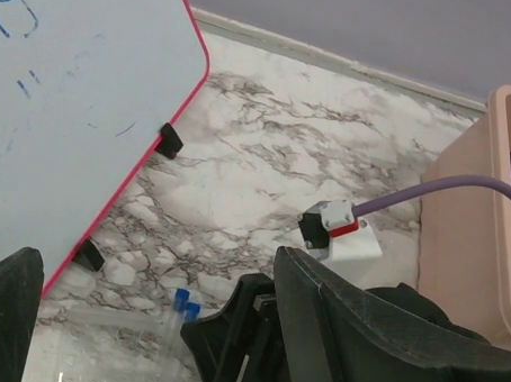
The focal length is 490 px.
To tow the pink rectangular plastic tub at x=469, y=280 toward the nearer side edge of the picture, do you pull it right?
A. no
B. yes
B
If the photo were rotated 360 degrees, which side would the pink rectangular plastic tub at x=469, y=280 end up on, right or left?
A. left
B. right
B
